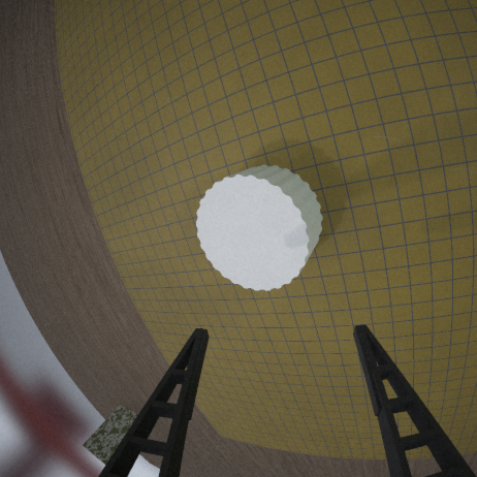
Find the depth of the cap. In centimeters, please. Answer in a sentence. -> The depth is 12.1 centimeters.
Find the depth of the surface at (425, 138). In centimeters, please. Answer in a sentence. -> The depth is 10.9 centimeters.
Find the depth of the surface at (237, 183). In centimeters, please. Answer in a sentence. -> The depth is 11.7 centimeters.
Is the surface at (425, 138) positioned to the left or right of the gripper in this frame? Tell me briefly. -> Right, that's it.
If I want the jaws centered on the surface at (425, 138) vertically in the wrist view, how far up or down do I go (centimeters)? Answer in a sentence. -> Offset is 6.2 centimeters up.
How much left-right adjustment before the fingers are lined up with the cap (centimeters)? Answer in a sentence. -> It comes to 0.9 centimeters left.
Would the jaws have to travel up or down in the wrist-cam image to be aimed directly at the cap? Tell me briefly. -> Up, toward the cap.
What planar move lines the claw up with the surface at (237, 183), no forward motion (centimeters)? Tell me briefly. -> About 1.8 centimeters left and 4.0 centimeters up.
